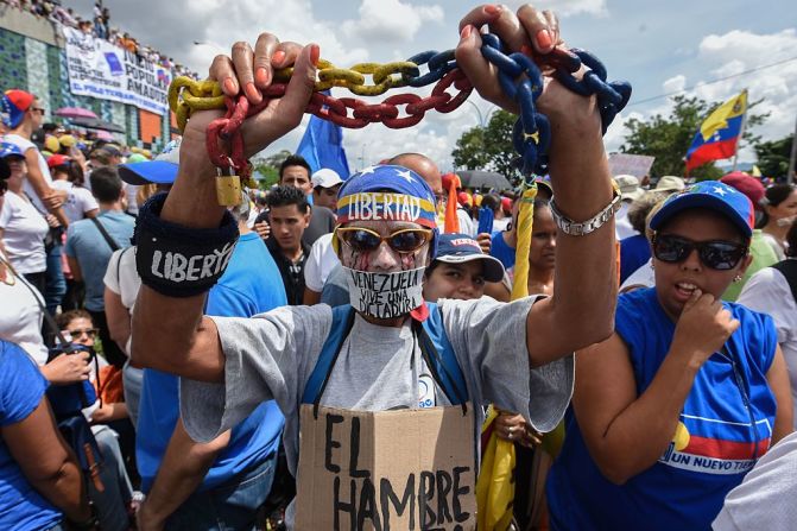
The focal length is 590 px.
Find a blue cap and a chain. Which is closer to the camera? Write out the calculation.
Blue cap: pixel (710, 202), depth ≈ 111.9 cm
Chain: pixel (415, 105), depth ≈ 77.9 cm
Depths: 77.9 < 111.9
Closer to the camera: chain
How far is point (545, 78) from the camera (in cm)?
73.2
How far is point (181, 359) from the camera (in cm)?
84.4
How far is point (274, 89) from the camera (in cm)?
78.0
